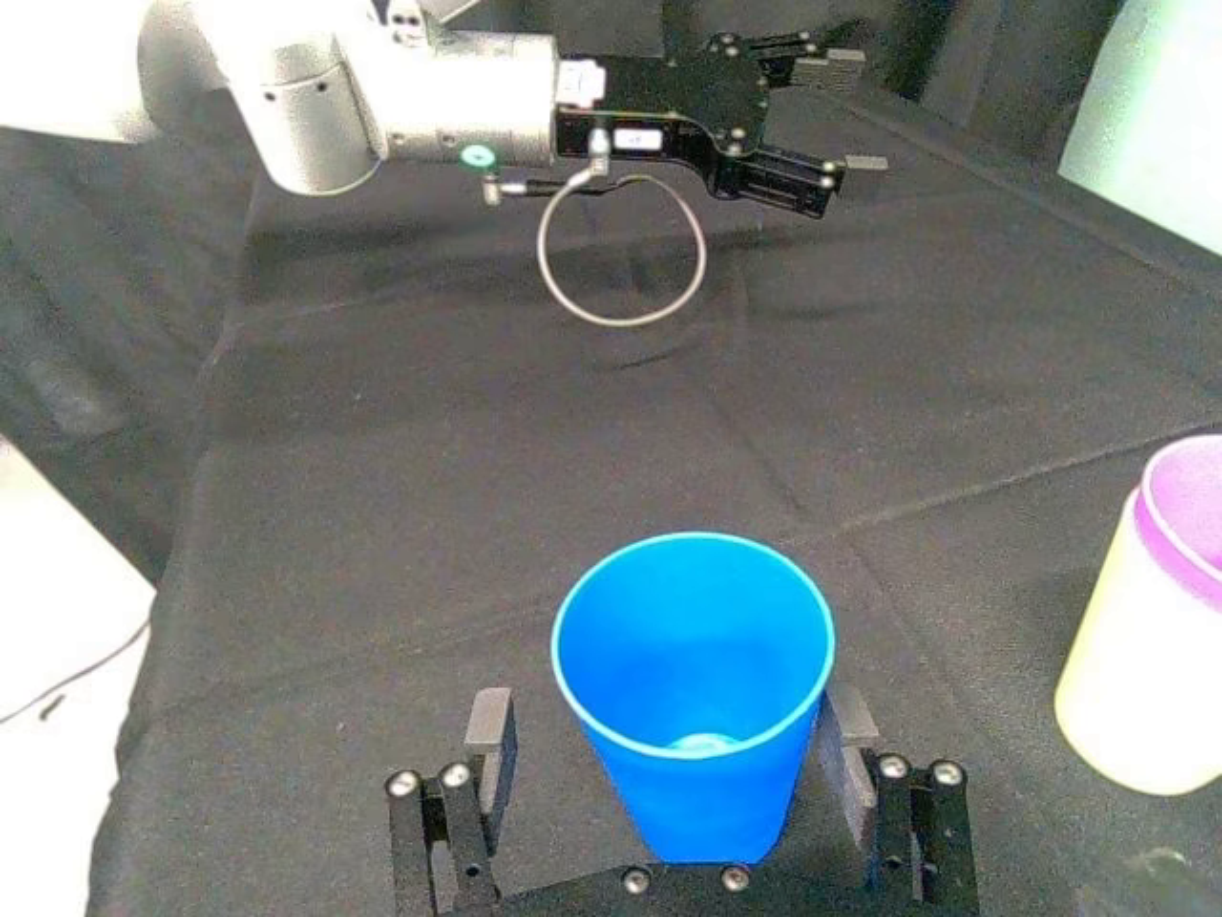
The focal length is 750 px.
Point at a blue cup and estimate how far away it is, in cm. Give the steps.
Location: (694, 644)
Edge pixels: (638, 826), (726, 536)
Apparent size = sqrt((726 - 638)^2 + (826 - 536)^2) = 303 px
Actual size ≈ 8.1 cm
Distance from the camera = focal length * actual size / apparent size = 750 * 8.1 / 303 = 20.0 cm
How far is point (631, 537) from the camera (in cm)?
30.8
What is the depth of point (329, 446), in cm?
36.0
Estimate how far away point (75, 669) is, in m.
1.088
